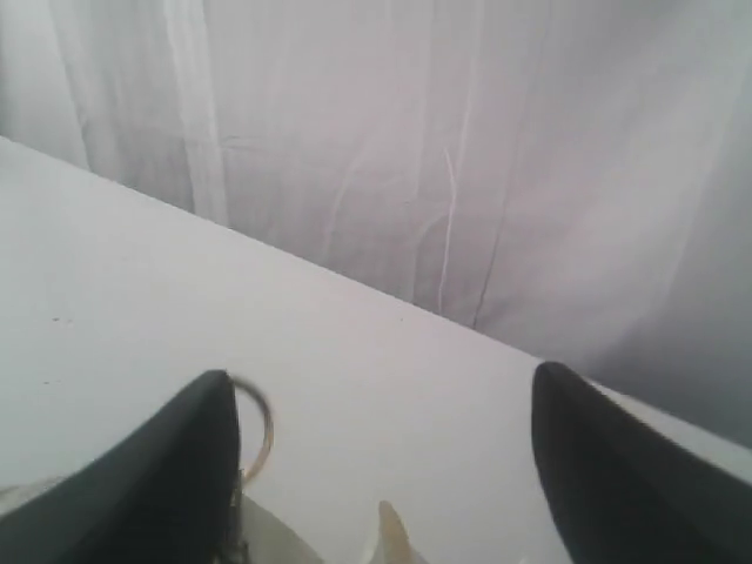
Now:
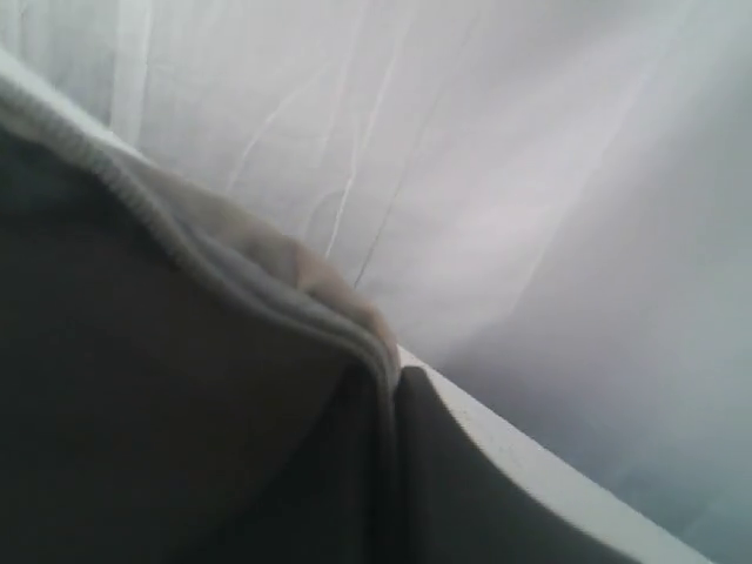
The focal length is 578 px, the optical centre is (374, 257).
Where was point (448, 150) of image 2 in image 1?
[555, 150]
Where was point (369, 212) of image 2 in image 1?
[479, 231]
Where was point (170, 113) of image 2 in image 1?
[252, 184]
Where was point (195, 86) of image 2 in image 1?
[273, 153]
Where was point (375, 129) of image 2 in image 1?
[470, 149]
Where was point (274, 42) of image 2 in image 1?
[347, 91]
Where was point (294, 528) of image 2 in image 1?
on the gripper
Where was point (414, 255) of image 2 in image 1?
[537, 264]
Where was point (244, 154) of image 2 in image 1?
[335, 206]
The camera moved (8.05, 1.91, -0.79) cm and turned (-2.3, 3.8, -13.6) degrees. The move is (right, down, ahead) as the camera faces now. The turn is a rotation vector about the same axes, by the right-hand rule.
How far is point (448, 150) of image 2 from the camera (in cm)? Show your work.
Match in image 1: (555, 150)
Lens distortion: small
Without the rotation = (555, 150) rotated by (2.3, -3.8, 13.6) degrees = (537, 169)
Parallax in x = 537 - 448 = 89 px
Pixels from centre = 537 - 374 = 163 px
Depth = (focal length * move right - pixels from centre * move ahead) / parallax = (578 * 8.05 - 163 * (-0.79)) / 89 = (4652.9 - (-128.77)) / 89 = 4781.67 / 89 = 53.7 cm
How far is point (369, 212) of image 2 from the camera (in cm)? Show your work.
Match in image 1: (479, 231)
Lens distortion: small
Without the rotation = (479, 231) rotated by (2.3, -3.8, 13.6) degrees = (446, 229)
Parallax in x = 446 - 369 = 77 px
Pixels from centre = 446 - 374 = 72 px
Depth = (focal length * move right - pixels from centre * move ahead) / parallax = (578 * 8.05 - 72 * (-0.79)) / 77 = (4652.9 - (-56.88)) / 77 = 4709.78 / 77 = 61.2 cm
